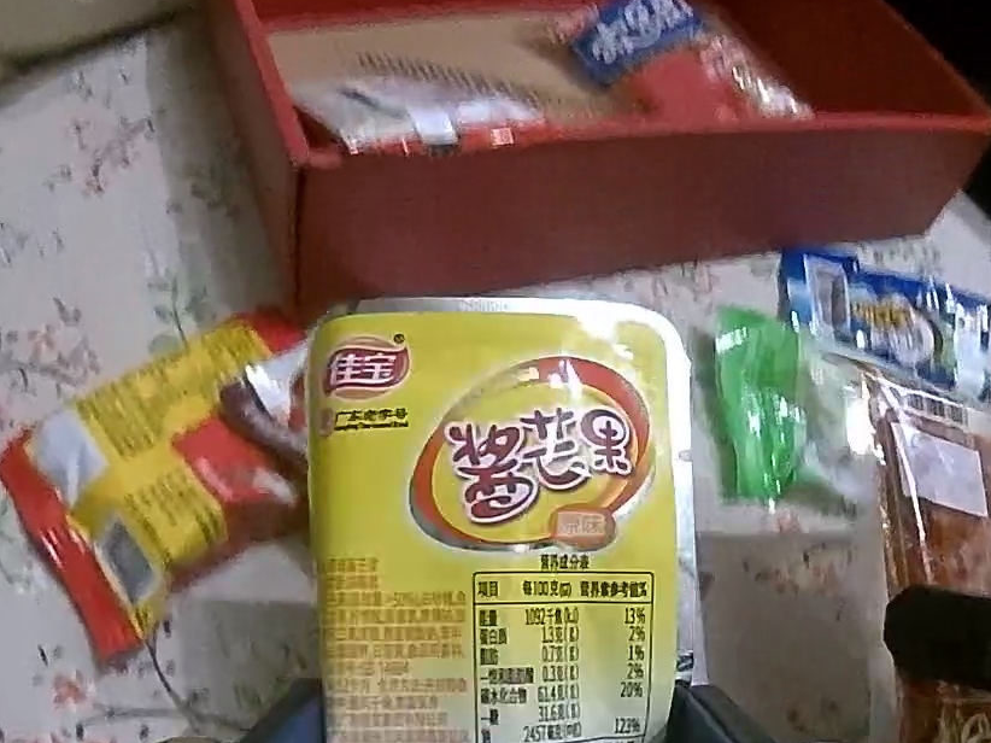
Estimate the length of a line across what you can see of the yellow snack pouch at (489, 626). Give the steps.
Physical size: about 5.8 cm
Endpoints: (320, 631), (678, 621)
Size in pixels = sqrt((678 - 320)^2 + (631 - 621)^2) = 358 px
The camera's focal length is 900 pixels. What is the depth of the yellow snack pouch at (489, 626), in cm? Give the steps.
Distance = focal length * physical size / size in pixels = 900 * 5.8 / 358 = 14.6 cm
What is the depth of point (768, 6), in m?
0.404
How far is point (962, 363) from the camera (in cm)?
31.7
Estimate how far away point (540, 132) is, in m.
0.239
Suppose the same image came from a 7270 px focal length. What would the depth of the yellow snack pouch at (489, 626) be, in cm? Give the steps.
Distance = focal length * physical size / size in pixels = 7270 * 5.8 / 358 = 117.8 cm
